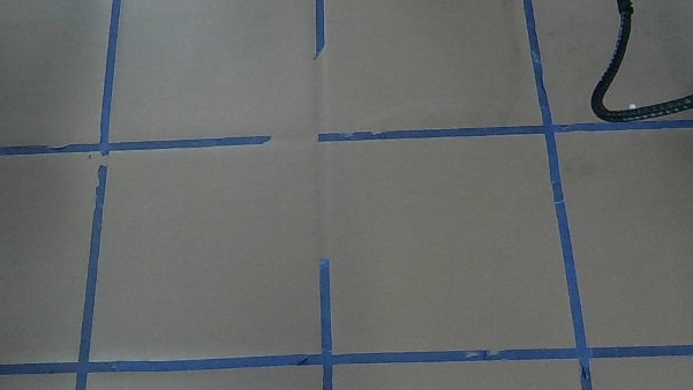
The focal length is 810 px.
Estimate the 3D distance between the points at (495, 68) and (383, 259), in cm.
25.6
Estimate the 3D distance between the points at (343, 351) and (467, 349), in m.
0.121
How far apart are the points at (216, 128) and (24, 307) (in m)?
0.273
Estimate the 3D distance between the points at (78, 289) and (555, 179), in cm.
50.9
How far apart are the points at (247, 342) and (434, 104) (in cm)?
32.9
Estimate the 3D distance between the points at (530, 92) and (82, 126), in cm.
50.3
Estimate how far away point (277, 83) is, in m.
0.914
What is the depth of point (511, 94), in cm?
89.3
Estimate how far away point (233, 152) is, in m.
0.880
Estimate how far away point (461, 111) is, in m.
0.890
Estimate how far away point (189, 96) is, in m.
0.914
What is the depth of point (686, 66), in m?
0.897
